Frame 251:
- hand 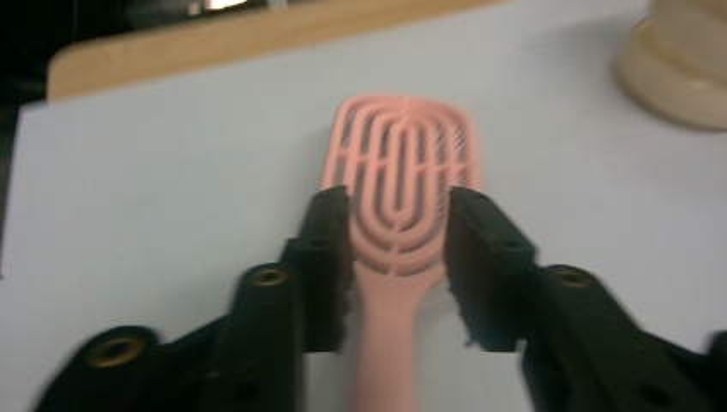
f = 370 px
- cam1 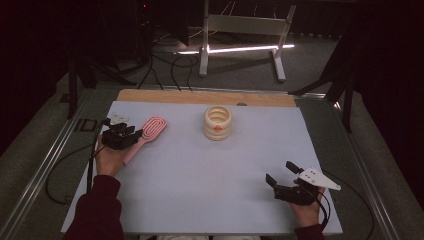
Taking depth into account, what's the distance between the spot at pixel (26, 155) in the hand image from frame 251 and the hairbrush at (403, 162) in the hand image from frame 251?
22.4 cm

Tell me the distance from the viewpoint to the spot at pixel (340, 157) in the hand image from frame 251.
17.6 cm

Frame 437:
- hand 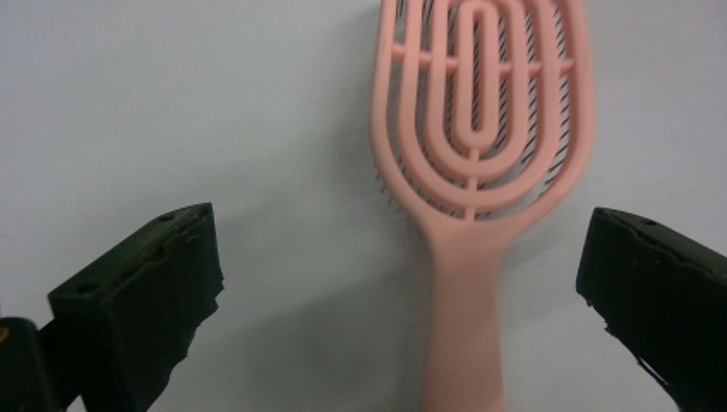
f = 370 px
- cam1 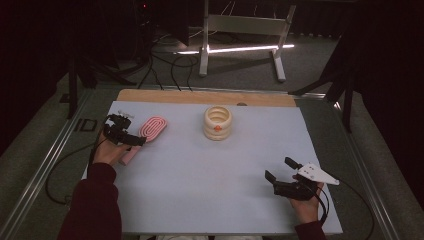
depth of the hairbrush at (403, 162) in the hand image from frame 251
18.0 cm

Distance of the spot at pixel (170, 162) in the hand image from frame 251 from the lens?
21.9 cm

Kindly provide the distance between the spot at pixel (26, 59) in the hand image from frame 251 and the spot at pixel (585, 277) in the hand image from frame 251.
137.7 cm

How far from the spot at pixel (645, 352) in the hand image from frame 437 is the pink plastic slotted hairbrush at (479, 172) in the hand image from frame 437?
6.4 cm

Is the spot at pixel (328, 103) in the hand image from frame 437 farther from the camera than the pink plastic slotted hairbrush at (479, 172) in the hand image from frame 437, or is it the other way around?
The spot at pixel (328, 103) in the hand image from frame 437

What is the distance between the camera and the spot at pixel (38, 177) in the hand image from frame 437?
15.7 cm

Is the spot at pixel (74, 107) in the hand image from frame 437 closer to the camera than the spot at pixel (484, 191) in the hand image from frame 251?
Yes

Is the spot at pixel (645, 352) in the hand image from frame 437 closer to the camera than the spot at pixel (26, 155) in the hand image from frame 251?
Yes

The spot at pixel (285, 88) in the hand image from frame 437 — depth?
16.6 cm

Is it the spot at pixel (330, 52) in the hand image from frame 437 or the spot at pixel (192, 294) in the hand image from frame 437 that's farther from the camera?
The spot at pixel (330, 52) in the hand image from frame 437

